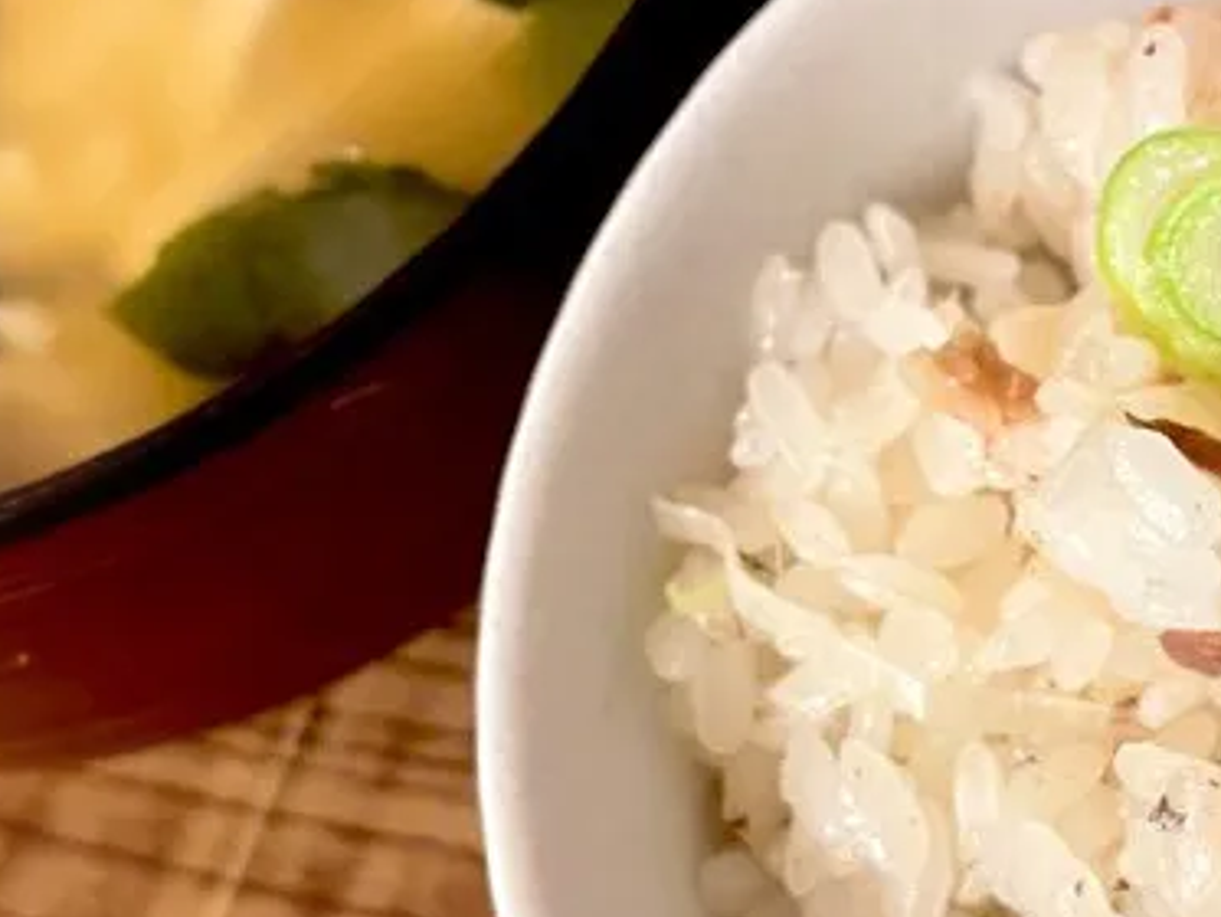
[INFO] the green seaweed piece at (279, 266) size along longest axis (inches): 0.8
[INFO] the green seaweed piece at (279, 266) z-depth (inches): 9.1
